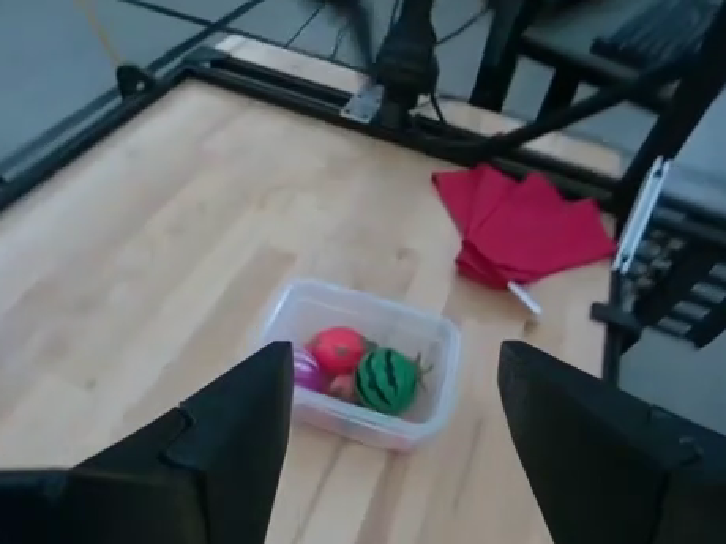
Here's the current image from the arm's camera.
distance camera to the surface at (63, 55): 231.5 centimeters
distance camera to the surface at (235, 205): 66.6 centimeters
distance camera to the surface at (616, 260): 67.1 centimeters
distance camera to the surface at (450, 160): 78.3 centimeters
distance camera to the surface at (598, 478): 7.1 centimeters
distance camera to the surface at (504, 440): 49.5 centimeters
